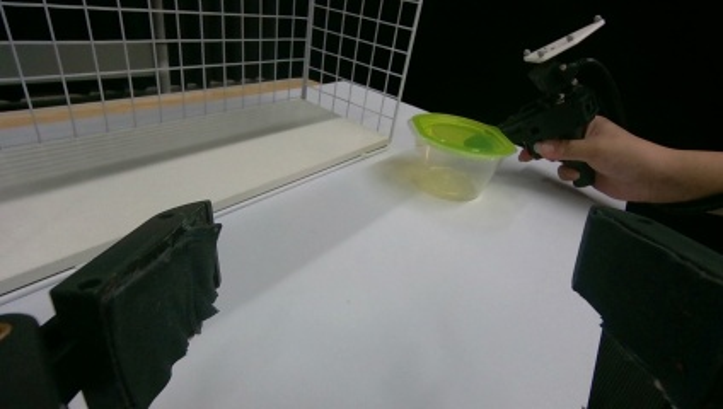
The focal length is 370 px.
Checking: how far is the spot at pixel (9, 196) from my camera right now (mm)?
245 millimeters.
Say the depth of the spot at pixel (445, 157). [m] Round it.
0.36 meters.
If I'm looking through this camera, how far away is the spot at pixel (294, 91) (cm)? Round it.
59 centimeters.
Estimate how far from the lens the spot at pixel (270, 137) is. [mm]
401 millimeters.
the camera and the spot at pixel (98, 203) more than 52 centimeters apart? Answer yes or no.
No.
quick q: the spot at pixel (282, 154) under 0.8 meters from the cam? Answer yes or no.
Yes.
